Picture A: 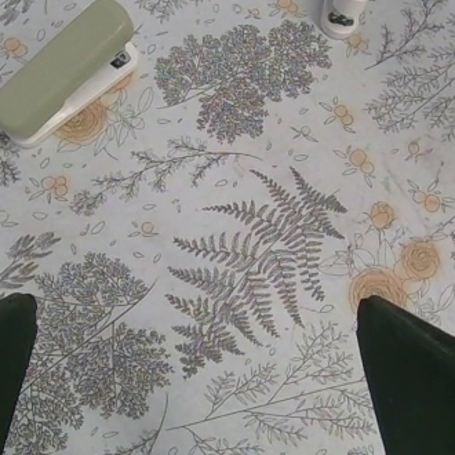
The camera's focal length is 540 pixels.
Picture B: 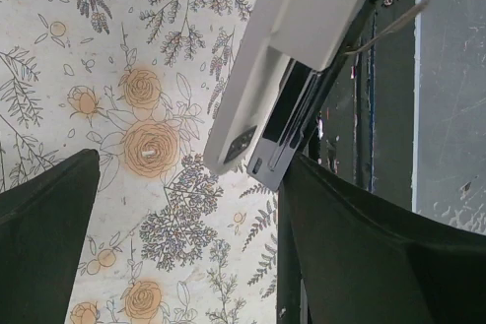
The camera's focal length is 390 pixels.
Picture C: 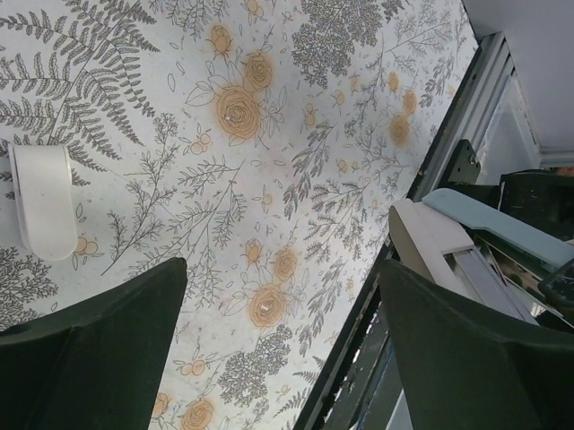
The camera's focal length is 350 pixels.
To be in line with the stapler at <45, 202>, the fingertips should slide 12.4 centimeters left.
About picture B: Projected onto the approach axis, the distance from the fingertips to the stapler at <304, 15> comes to 0.9 centimeters.
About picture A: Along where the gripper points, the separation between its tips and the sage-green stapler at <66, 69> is 20.6 centimeters.
